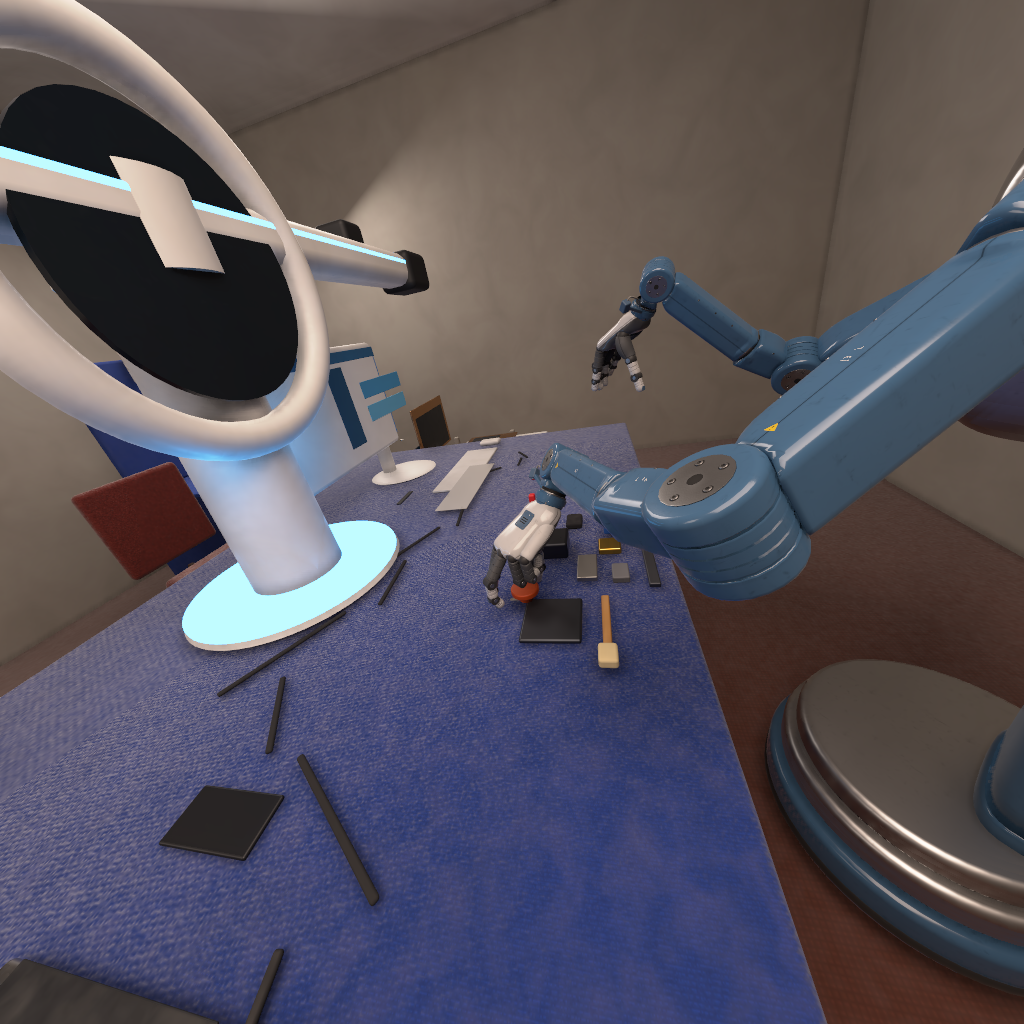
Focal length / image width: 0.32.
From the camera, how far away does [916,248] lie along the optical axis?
2086mm

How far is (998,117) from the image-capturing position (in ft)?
5.357

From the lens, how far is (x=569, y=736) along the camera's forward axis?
58.4cm

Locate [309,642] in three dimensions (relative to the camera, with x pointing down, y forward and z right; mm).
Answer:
(315, 896, -488)

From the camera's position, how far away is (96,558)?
2.850 metres

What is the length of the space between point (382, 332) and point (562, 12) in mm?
2569

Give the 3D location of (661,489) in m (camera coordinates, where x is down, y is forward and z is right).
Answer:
(-0.022, 0.359, 0.144)

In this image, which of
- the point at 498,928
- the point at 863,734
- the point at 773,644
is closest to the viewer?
the point at 498,928

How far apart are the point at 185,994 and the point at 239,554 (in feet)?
2.696

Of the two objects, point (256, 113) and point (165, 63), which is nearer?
point (165, 63)

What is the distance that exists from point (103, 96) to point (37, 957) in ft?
4.308

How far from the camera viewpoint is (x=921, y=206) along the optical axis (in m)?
2.035

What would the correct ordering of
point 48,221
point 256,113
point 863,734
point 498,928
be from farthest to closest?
point 256,113
point 863,734
point 48,221
point 498,928

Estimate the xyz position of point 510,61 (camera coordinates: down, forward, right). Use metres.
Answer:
(-3.228, 2.665, -0.011)

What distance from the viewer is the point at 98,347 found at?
2.958 meters

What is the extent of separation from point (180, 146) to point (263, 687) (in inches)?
45.54

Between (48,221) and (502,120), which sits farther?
(502,120)

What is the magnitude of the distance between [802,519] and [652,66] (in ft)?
12.682

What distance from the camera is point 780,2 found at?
91.85 inches

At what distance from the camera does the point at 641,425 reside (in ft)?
12.062

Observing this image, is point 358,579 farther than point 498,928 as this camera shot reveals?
Yes

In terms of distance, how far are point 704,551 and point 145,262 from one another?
1069 mm

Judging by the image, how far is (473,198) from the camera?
3.072m
